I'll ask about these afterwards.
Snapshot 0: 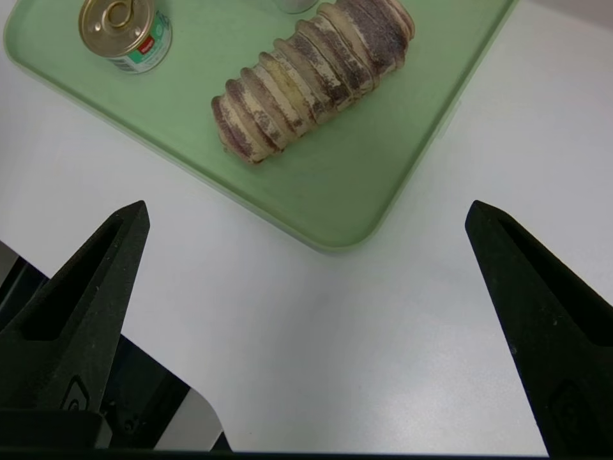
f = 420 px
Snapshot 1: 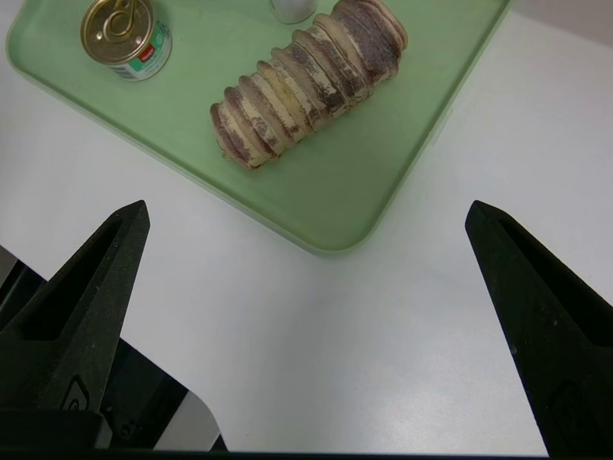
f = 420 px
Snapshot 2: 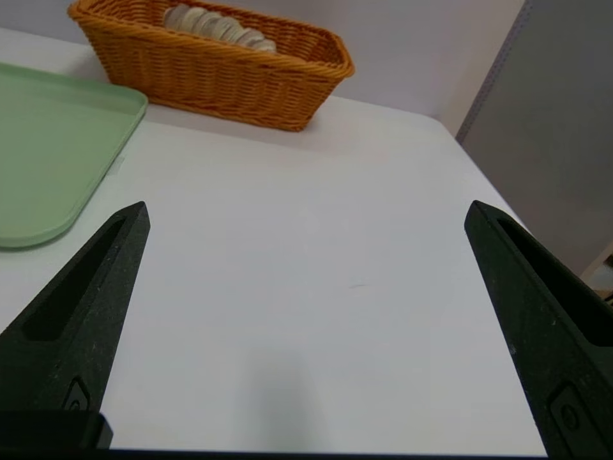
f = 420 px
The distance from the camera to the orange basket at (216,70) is 417 mm.
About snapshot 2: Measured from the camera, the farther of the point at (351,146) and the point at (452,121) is the point at (452,121).
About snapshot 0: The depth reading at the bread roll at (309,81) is 276 mm.
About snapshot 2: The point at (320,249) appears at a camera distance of 322 mm.
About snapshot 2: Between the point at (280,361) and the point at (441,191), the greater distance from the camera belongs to the point at (441,191).
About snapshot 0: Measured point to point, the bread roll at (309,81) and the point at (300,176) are 70 mm apart.
